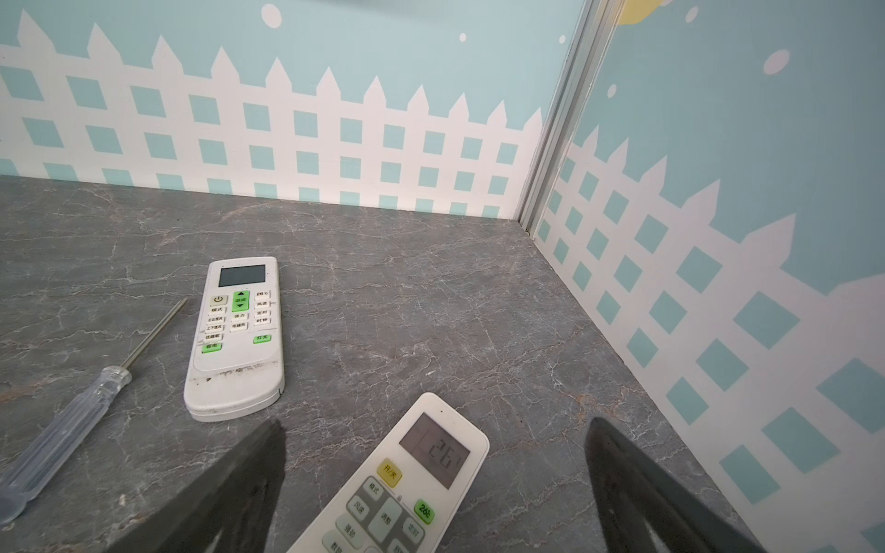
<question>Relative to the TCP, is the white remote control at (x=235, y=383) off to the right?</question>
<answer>no</answer>
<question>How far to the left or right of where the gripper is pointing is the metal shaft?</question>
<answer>209 mm left</answer>
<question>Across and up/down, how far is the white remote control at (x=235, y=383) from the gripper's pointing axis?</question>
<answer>128 mm left, 68 mm down</answer>
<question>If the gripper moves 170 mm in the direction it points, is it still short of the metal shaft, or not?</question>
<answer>no</answer>
